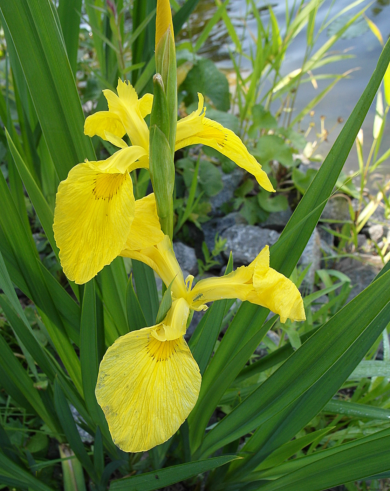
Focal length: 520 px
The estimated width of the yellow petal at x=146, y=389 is 4.1 centimeters.
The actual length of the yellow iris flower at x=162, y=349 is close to 9.9 centimeters.
